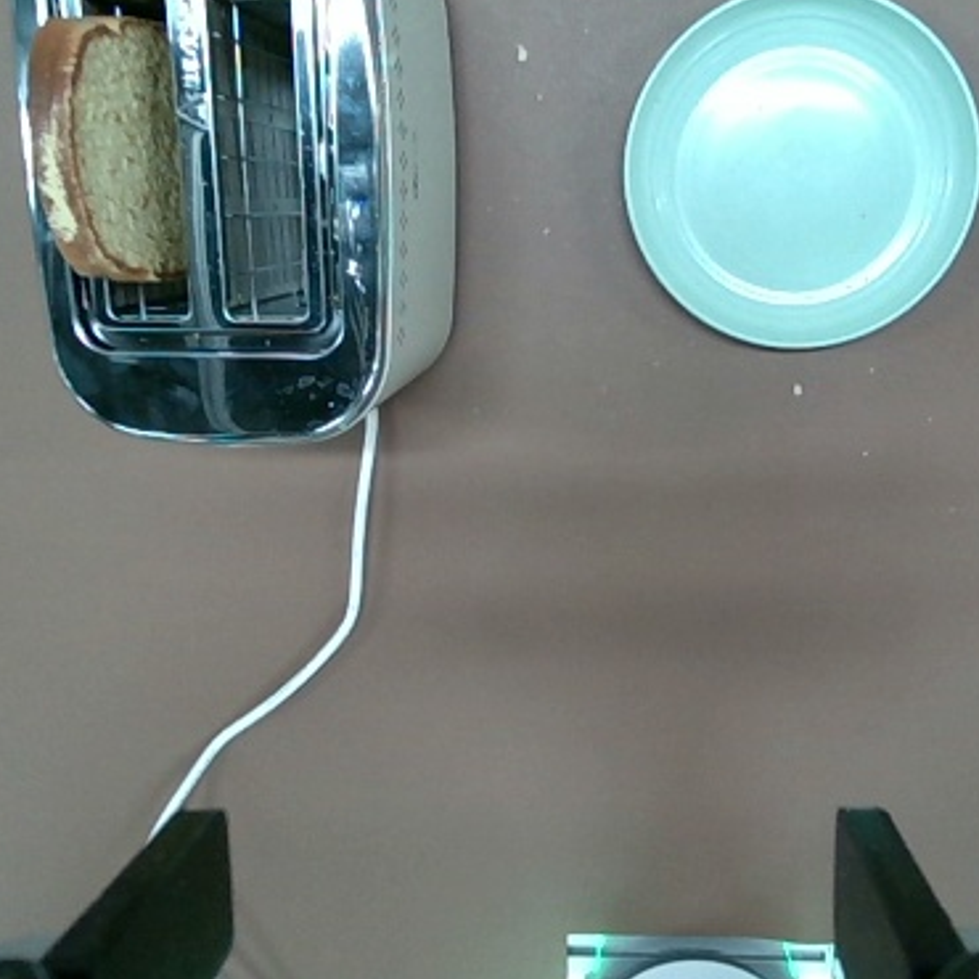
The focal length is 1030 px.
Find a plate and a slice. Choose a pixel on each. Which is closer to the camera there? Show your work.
Plate: at (800, 168), depth ≈ 58.6 cm
Slice: at (101, 80), depth ≈ 39.8 cm
Depths: 39.8 < 58.6
Answer: slice
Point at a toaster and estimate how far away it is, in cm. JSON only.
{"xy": [302, 19], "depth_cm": 41.1}
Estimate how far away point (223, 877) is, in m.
0.149
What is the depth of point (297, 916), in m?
0.720
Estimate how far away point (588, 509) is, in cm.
64.4
